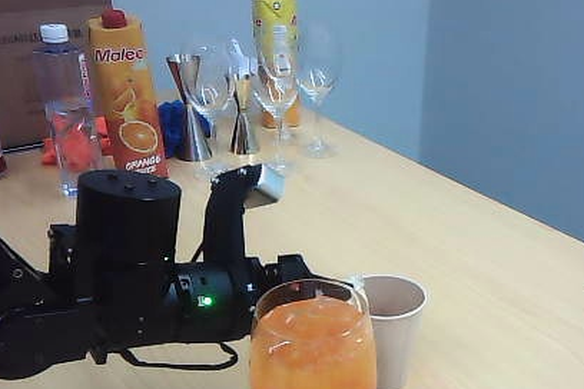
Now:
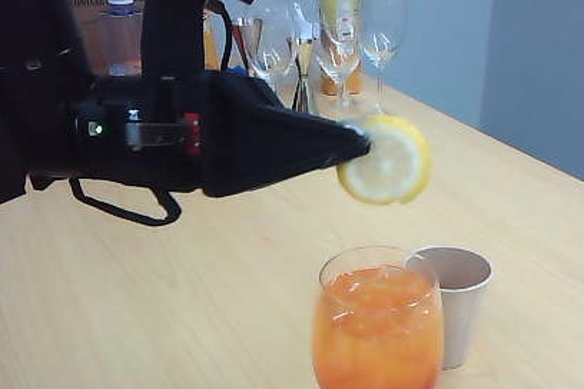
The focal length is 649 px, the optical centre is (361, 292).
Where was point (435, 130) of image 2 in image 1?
[373, 162]
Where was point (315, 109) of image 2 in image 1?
[255, 143]
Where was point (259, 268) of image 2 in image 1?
hidden
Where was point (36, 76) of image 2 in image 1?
moved
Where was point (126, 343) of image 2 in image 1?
[65, 381]
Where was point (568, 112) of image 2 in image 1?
[502, 141]
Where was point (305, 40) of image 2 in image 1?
[243, 76]
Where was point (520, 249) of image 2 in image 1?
[455, 275]
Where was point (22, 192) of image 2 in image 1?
moved
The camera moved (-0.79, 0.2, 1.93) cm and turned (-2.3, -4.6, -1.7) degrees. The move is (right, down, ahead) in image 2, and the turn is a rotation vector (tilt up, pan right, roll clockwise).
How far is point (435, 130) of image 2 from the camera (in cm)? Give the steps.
Same point in image 1: (373, 162)
Lens distortion: small
Corrected for the turn = (373, 162) rotated by (2.3, 4.6, 1.7) degrees = (430, 135)
Parallax in x = 430 − 435 = -5 px, too small to triangulate
Depth ≈ 108.0 cm
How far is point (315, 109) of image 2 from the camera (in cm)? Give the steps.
Same point in image 1: (255, 143)
Lens distortion: small
Corrected for the turn = (255, 143) rotated by (2.3, 4.6, 1.7) degrees = (312, 115)
Parallax in y = 115 − 109 = 6 px, too small to triangulate
Depth ≈ 114.6 cm
